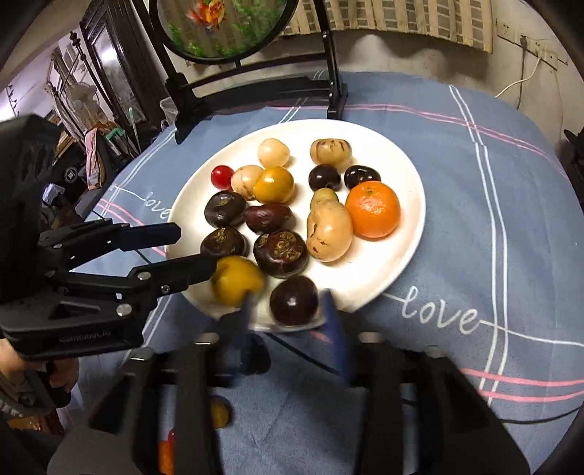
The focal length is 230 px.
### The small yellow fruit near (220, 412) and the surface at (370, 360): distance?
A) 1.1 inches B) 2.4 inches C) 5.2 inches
C) 5.2 inches

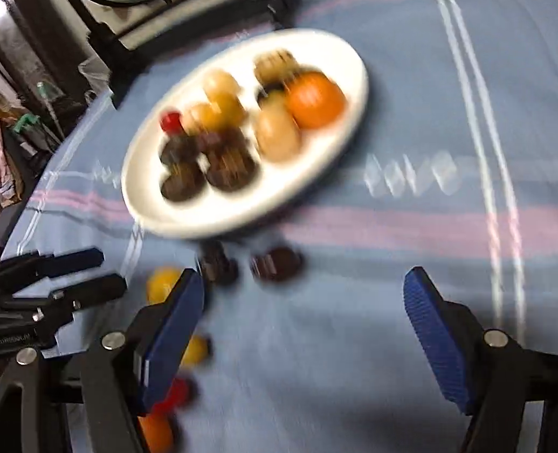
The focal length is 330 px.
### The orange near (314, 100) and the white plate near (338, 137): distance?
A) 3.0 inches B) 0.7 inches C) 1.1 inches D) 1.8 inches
D) 1.8 inches

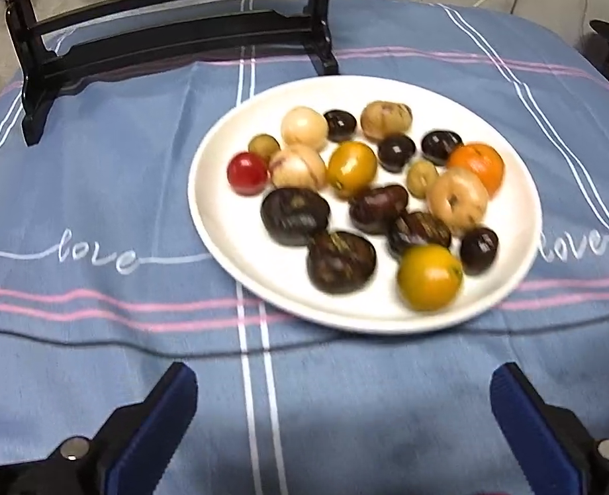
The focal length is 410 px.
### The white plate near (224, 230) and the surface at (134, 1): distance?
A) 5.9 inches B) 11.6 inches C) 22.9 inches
B) 11.6 inches

